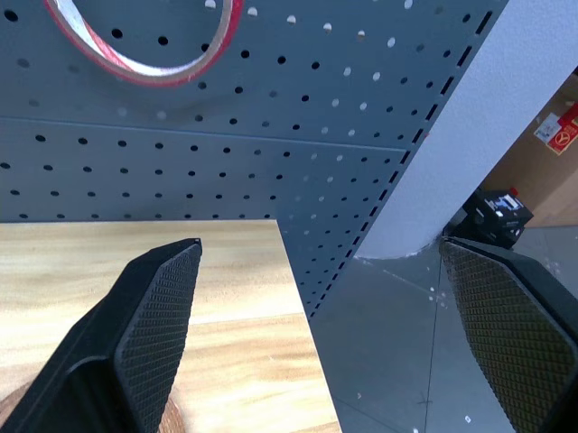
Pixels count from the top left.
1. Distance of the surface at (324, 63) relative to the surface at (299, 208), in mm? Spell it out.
One hundred sixty-three millimetres
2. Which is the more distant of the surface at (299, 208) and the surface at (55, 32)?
The surface at (299, 208)
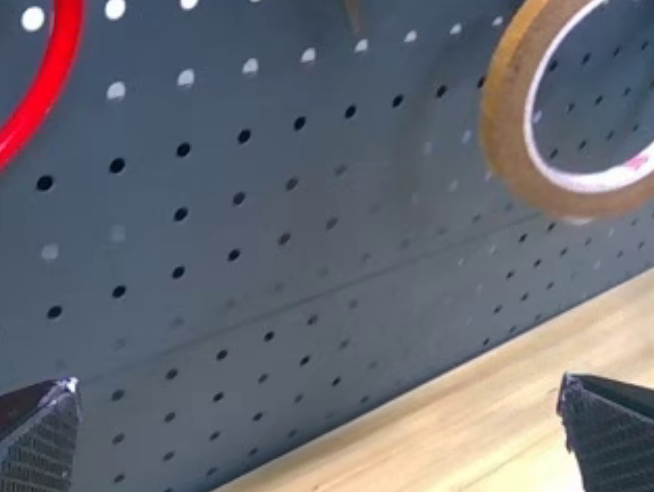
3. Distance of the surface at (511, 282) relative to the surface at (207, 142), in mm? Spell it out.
Two hundred fifty-one millimetres
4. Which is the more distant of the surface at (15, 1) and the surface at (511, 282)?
The surface at (511, 282)
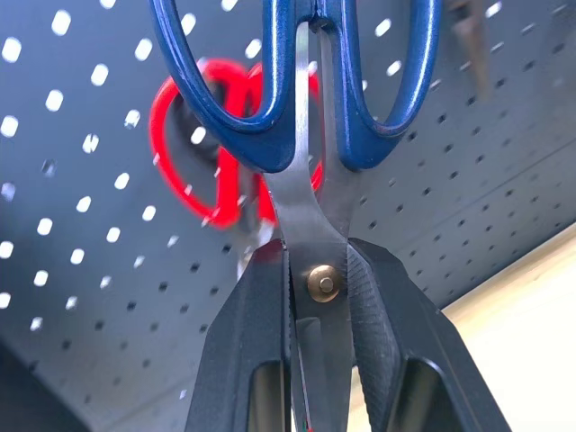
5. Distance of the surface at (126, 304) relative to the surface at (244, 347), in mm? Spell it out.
One hundred ninety millimetres
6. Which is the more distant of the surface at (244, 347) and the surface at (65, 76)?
The surface at (65, 76)
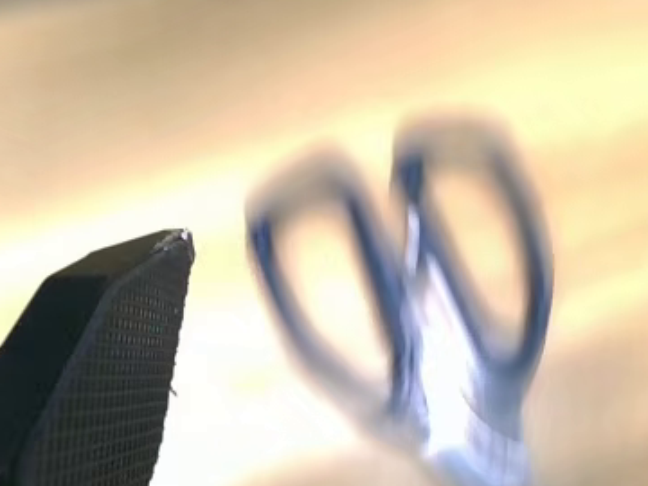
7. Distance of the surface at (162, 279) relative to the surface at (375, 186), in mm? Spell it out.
One hundred forty millimetres
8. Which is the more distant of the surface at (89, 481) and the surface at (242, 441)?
The surface at (242, 441)
